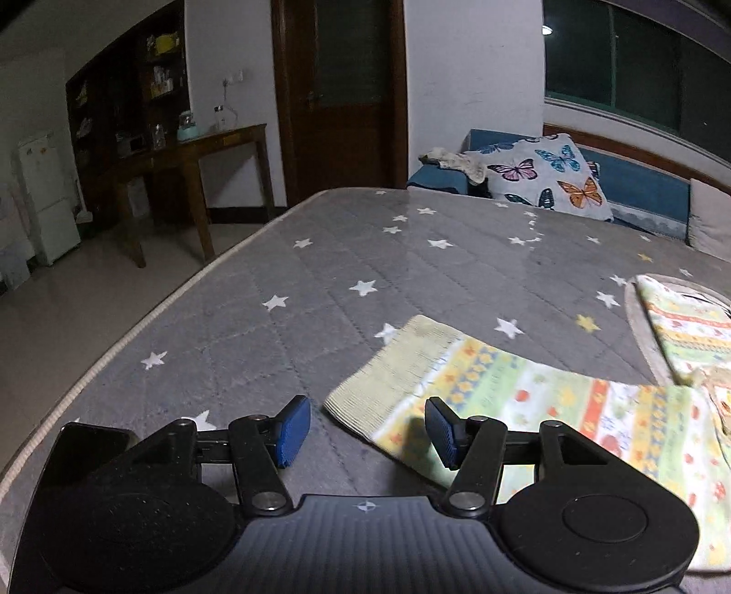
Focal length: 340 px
Of the two, the door at column 343, row 91 and the wooden side table at column 192, row 151, which is closest to the camera?
Options: the door | the wooden side table
the wooden side table
Which of the two, the stretched sleeve at column 548, row 411 or pixel column 267, row 535, is further from the camera?
Options: pixel column 267, row 535 | the stretched sleeve at column 548, row 411
the stretched sleeve at column 548, row 411
Along the viewing direction, how far away is pixel column 333, row 139?
Options: 113.8cm | 204.4cm
204.4cm
How far is the door at column 343, row 91 away from the wooden side table at column 192, row 151?
Options: 191.3cm | 350.4cm | 104.4cm
104.4cm
From this vantage point, how far off is pixel column 358, row 500?
Options: 38.3cm | 20.8cm | 6.2cm | 11.3cm
6.2cm
